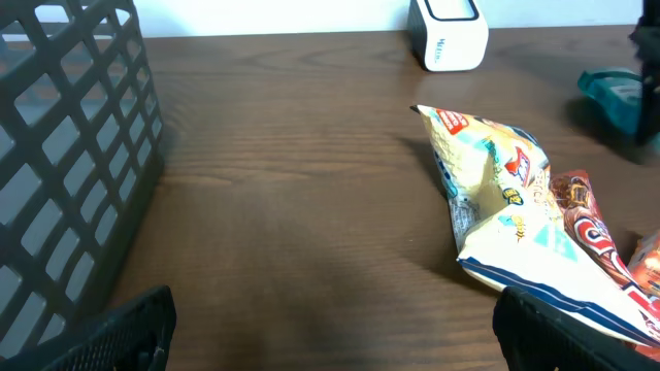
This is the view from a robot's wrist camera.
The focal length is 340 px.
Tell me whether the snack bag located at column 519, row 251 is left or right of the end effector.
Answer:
Right for the snack bag located at column 519, row 251.
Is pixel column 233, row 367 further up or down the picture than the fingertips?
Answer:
Pixel column 233, row 367 is further down in the picture.
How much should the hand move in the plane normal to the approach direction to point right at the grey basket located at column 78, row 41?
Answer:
The in-plane displacement from the gripper axis to the grey basket located at column 78, row 41 amounts to 13.1 centimeters left and 6.4 centimeters up.
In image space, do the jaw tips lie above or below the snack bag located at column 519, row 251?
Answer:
In the image, the jaw tips are below the snack bag located at column 519, row 251.
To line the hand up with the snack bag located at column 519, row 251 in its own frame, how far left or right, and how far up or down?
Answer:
The sideways and vertical offset from the gripper's axis to the snack bag located at column 519, row 251 is 10.3 centimeters right and 4.0 centimeters down.
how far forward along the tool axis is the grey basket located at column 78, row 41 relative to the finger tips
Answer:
11.6 centimeters along the approach axis.
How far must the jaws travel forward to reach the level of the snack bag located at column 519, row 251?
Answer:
7.7 centimeters along the approach axis.
